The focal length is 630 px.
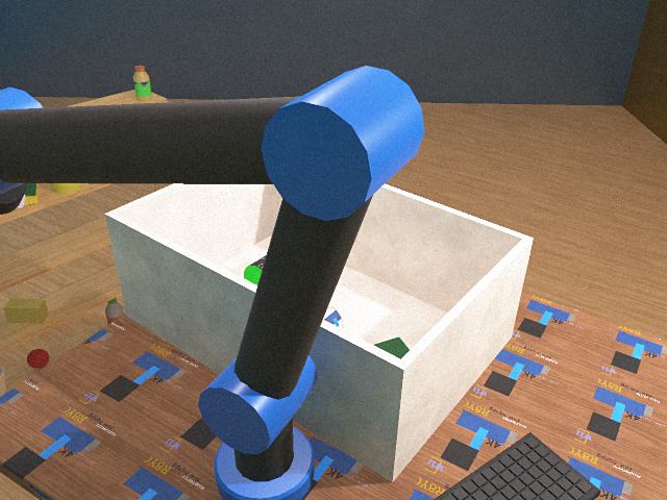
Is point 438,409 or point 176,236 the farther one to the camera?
point 176,236

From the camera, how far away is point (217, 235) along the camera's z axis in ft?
4.282

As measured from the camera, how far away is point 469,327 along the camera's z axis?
93.2 centimetres

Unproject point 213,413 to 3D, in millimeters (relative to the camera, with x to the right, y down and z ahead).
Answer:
(-148, 202, 792)

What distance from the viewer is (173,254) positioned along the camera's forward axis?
3.293 ft

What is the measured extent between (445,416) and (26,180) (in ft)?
2.221

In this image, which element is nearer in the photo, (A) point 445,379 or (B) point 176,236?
(A) point 445,379

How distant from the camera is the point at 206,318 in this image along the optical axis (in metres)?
1.024

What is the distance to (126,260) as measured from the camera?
3.643 ft

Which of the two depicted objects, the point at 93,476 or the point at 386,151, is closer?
the point at 386,151

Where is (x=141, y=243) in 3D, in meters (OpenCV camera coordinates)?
(-0.313, -0.011, 1.052)

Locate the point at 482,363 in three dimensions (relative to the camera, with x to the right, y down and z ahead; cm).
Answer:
(25.2, 19.2, 105.8)

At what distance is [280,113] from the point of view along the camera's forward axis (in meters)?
0.521

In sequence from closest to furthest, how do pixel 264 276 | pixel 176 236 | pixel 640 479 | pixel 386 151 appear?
1. pixel 386 151
2. pixel 264 276
3. pixel 640 479
4. pixel 176 236

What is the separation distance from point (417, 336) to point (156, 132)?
0.695 meters

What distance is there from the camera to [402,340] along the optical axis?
115.0 centimetres

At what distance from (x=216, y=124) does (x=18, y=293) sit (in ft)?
7.858

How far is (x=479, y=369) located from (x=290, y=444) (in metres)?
0.374

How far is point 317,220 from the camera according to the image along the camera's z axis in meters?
0.583

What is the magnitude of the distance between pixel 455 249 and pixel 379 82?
2.057ft

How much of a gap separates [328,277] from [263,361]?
0.149 m

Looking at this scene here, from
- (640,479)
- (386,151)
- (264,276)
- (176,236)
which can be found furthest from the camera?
(176,236)

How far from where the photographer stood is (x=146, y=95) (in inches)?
82.81
